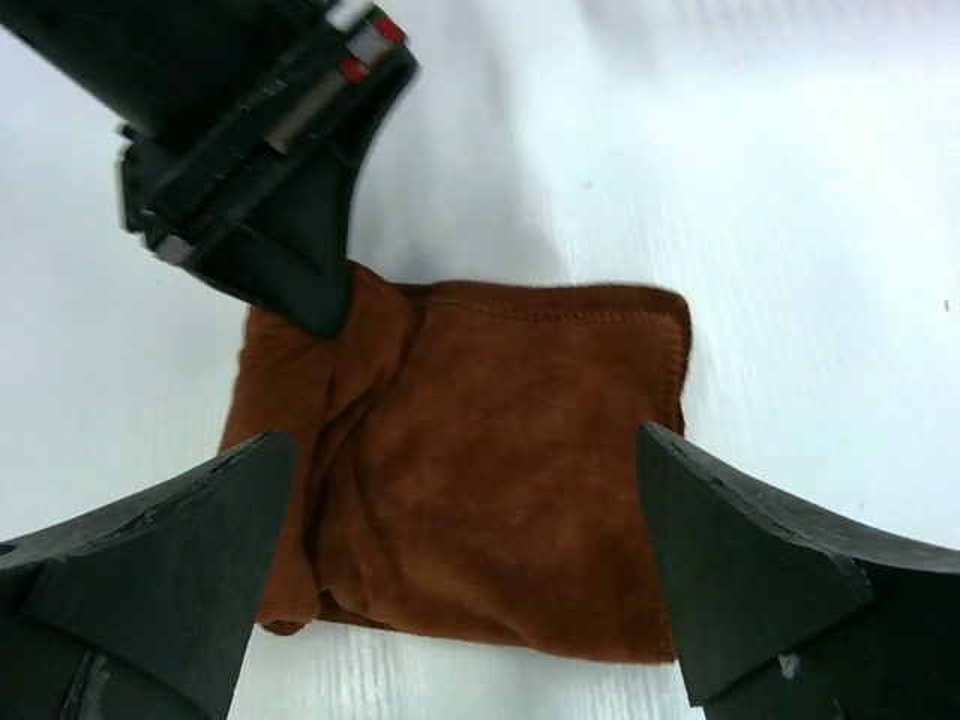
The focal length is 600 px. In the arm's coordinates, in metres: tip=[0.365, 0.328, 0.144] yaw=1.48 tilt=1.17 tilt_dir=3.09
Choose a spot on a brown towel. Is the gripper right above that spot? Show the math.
Brown towel: at (465, 509)
Where the gripper would land: (492, 482)
Offset right in the image ≈ -0.011 m
Offset up in the image ≈ -0.011 m
Image right, in the arm's axes = (cos(yaw), sin(yaw)) = (cos(1.48), sin(1.48)) = (0.091, 0.996)
Image up, in the arm's axes = (-sin(yaw), cos(yaw)) = (-0.996, 0.091)
Move = offset right × image right + offset up × image up = -0.011 × (0.091, 0.996) + (-0.011) × (-0.996, 0.091) = (0.010, -0.012) m
New position = tip + move = (0.365, 0.328) + (0.010, -0.012) = (0.375, 0.316) m
Length of the move = √(0.010² + (-0.012)²) = 0.016 m
Lined up (within 0.02 m)? 0.016 < 0.02, so yes
